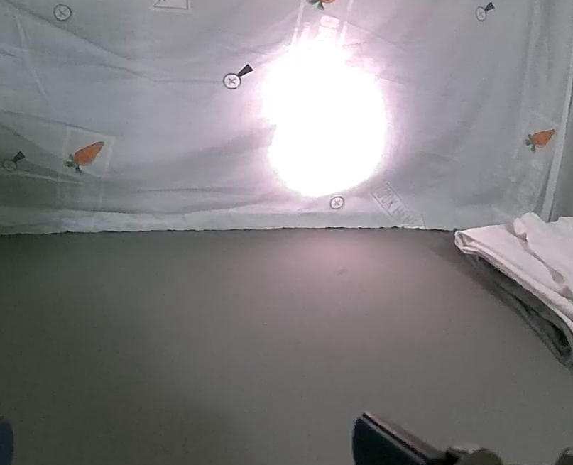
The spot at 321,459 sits 290 millimeters from the camera.
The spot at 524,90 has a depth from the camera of 606 millimeters.
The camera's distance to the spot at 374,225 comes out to 599 millimeters.
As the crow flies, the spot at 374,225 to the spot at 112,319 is 321 millimeters.
